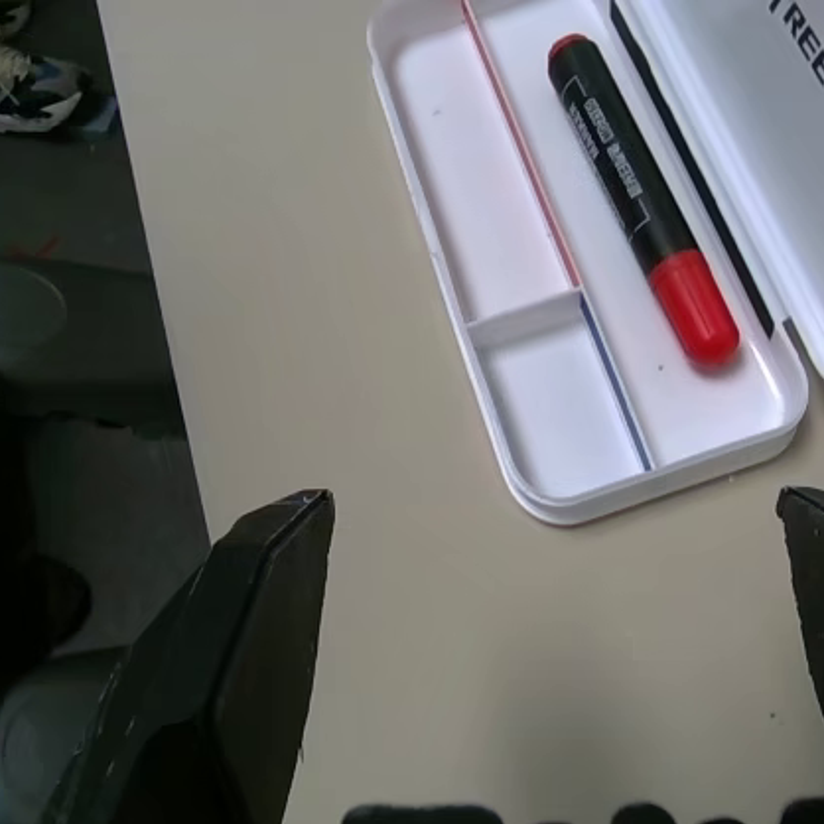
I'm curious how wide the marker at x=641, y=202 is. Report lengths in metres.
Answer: 0.017
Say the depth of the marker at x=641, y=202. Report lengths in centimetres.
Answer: 23.3
